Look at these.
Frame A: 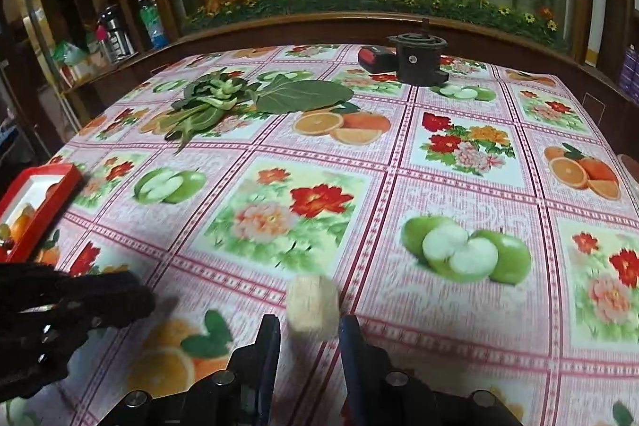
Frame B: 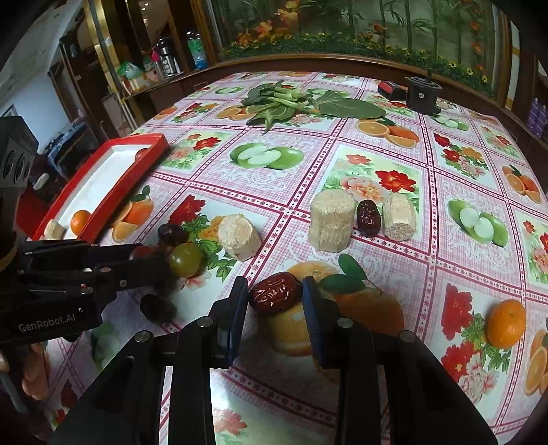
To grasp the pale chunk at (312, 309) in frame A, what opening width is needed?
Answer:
~2.5 centimetres.
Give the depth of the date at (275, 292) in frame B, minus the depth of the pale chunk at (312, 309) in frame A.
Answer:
-2.2 centimetres.
